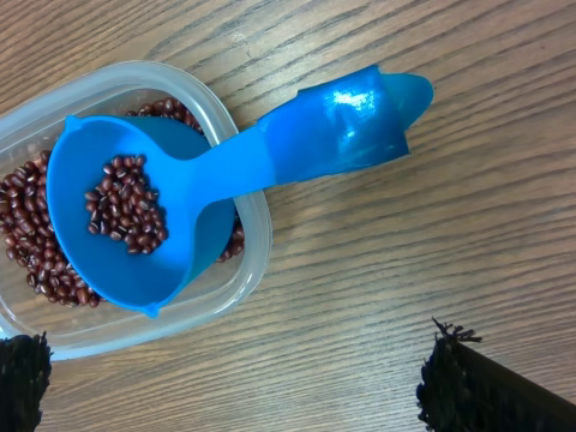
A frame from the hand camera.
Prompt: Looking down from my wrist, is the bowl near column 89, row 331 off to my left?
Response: Yes.

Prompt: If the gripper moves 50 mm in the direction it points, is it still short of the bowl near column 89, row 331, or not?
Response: Yes.

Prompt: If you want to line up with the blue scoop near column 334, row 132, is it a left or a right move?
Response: Right.

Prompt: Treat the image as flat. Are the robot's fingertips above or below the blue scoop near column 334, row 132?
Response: Below.

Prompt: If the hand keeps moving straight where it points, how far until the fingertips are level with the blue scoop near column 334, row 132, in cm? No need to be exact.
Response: 4 cm.

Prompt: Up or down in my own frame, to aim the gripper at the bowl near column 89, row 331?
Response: Down.

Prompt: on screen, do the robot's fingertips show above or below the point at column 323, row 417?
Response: Above.

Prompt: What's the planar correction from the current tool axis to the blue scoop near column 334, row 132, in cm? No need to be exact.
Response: Right by 3 cm, up by 5 cm.

